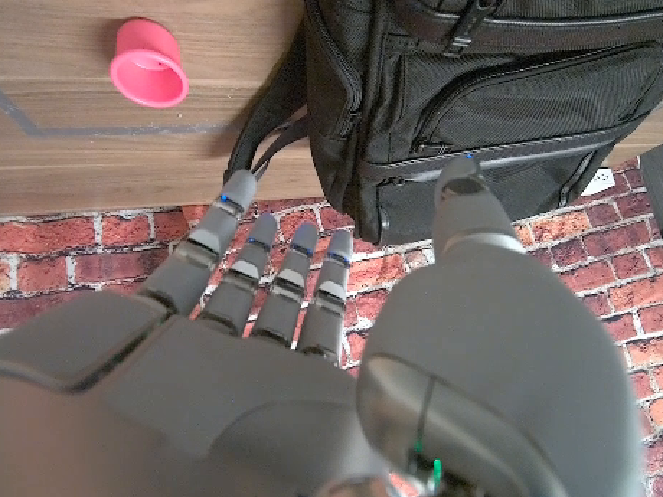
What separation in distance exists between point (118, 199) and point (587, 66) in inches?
26.96

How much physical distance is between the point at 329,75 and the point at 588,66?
7.85 inches

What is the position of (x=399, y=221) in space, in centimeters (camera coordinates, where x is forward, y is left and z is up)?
(38.4, -7.9, 2.9)

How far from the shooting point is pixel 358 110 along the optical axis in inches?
11.14

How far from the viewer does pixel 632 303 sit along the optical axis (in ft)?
2.949

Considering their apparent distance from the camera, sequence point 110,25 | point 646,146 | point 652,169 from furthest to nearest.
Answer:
point 652,169 → point 646,146 → point 110,25

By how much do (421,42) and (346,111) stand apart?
0.082m

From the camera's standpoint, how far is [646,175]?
174.1 cm

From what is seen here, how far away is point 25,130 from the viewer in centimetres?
38.4

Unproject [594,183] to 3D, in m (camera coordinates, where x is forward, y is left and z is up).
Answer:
(0.889, -0.679, 0.154)

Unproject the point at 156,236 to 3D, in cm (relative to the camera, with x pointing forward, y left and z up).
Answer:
(67.4, 38.2, 2.3)

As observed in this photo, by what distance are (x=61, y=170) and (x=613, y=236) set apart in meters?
1.281

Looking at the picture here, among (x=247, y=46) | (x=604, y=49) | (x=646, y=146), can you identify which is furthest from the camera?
(x=646, y=146)

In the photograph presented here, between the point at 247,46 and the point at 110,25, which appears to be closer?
the point at 110,25

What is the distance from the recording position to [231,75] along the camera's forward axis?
1.227 ft

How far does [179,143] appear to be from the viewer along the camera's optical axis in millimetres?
470

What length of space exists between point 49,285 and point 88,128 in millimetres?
368

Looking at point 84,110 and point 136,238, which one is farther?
point 136,238

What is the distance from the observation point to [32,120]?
371 millimetres

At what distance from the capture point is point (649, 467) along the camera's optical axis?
0.807 meters

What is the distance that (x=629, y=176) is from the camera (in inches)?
39.00

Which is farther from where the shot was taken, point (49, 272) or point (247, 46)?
point (49, 272)

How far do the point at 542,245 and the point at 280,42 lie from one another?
864 millimetres
